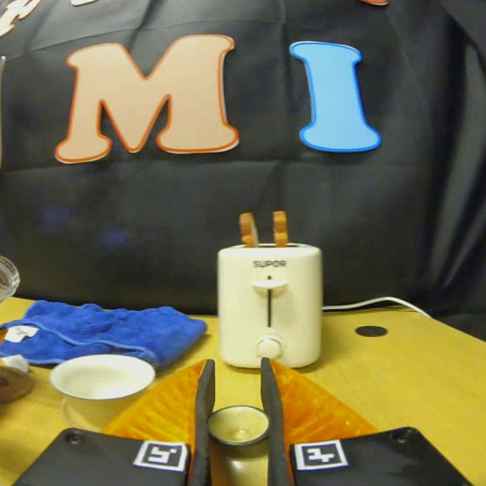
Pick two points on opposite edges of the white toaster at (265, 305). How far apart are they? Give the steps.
Actual span ≈ 12.7 cm
Edge pixels: (218, 305), (321, 305)
Span in pixels = 321 − 218 = 103 px
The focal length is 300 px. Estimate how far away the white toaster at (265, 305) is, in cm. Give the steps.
Distance = focal length × actual span ÷ span in pixels = 300 × 12.7 ÷ 103 = 37.0 cm
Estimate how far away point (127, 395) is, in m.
0.18
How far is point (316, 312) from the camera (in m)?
0.34
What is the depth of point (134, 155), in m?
0.55
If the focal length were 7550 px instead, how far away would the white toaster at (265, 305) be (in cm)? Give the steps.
Distance = focal length × actual span ÷ span in pixels = 7550 × 12.7 ÷ 103 = 930.9 cm
